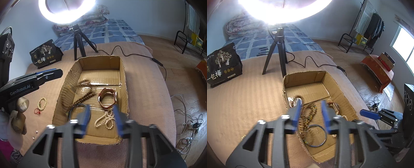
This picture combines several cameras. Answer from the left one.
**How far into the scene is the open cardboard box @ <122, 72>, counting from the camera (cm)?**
Around 22cm.

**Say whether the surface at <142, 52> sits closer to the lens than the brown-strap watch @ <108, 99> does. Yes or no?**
No

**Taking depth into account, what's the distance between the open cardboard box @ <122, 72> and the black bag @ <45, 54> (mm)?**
Around 474mm.

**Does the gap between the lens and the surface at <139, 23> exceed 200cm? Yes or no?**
No

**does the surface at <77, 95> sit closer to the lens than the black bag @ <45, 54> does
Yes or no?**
Yes

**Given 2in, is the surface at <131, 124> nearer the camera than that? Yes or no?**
No

